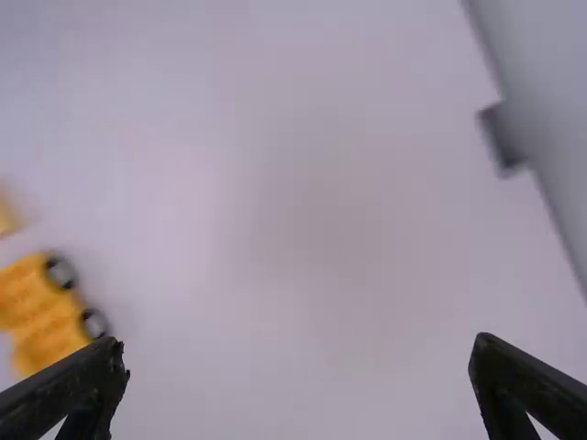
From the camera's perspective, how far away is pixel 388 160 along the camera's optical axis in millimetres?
310

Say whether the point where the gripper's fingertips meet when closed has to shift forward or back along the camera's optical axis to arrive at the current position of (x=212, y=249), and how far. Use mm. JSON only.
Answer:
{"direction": "forward", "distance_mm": 202}

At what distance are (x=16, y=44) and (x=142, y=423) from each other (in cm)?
31.7

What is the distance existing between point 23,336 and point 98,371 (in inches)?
9.63

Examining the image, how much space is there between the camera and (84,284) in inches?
11.31

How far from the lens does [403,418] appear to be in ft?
1.077

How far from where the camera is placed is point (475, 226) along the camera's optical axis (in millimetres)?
324

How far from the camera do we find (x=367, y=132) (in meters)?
0.306

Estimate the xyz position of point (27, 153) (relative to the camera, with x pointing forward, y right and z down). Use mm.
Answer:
(275, -207, -55)

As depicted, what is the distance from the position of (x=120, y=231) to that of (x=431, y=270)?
0.267m

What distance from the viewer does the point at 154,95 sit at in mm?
283

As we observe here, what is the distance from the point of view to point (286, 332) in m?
0.309

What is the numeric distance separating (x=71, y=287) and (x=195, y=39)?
0.221 metres

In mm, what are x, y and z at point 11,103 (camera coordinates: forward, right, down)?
(272, -216, -92)

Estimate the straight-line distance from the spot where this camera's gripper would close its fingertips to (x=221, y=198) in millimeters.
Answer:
216

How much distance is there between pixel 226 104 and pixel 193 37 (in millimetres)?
58

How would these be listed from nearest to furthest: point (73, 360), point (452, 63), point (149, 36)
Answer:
point (73, 360) < point (149, 36) < point (452, 63)

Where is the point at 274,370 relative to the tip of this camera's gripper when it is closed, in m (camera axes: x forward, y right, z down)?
(0.216, -0.018, 0.092)

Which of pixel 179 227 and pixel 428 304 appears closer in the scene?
pixel 179 227

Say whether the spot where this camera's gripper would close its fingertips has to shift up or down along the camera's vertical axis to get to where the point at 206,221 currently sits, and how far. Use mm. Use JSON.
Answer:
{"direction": "up", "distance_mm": 37}

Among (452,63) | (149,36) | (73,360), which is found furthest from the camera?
(452,63)

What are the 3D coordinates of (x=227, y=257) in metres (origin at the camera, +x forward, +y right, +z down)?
(0.299, -0.056, 0.027)

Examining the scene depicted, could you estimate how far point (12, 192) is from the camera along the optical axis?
276 millimetres

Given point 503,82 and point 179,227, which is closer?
point 179,227

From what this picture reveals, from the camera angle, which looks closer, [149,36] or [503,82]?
[149,36]

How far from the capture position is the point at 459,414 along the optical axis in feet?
1.098

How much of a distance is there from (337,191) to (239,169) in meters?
0.083
